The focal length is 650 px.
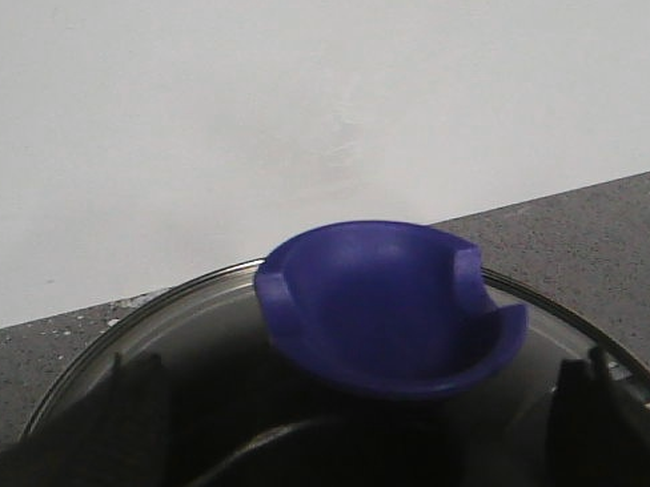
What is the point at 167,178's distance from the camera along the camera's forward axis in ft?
1.29

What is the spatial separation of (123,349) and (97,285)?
23.3 centimetres

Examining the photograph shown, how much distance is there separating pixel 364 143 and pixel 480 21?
109mm

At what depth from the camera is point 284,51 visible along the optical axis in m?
0.38

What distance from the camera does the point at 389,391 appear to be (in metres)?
0.12

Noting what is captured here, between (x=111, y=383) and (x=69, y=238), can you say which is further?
(x=69, y=238)

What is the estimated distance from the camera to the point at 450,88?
0.43 m

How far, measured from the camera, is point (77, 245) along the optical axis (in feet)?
1.31

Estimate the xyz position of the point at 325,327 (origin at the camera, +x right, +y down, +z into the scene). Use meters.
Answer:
(0.000, 0.019, 0.152)

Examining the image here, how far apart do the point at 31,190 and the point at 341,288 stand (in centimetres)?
27.0

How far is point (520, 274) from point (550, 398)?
10.31 inches

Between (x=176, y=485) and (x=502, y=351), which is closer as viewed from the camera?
(x=502, y=351)

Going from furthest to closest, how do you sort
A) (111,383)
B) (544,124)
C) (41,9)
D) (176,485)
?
(544,124) → (41,9) → (176,485) → (111,383)

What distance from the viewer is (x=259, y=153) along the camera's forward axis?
405 mm

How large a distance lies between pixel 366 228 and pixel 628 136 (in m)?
0.43

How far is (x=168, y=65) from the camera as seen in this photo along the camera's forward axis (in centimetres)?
35.9

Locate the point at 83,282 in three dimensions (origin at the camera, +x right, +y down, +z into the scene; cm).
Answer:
(-14.7, 2.4, 41.5)

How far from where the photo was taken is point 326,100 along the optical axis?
40.3 cm

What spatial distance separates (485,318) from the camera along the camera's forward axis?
149mm

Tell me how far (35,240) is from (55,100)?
0.282 ft

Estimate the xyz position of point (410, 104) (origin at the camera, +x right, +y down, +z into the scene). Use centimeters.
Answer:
(5.7, -9.2, 42.7)

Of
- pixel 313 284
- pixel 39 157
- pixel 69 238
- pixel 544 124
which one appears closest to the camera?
pixel 313 284

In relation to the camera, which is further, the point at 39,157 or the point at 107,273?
the point at 107,273
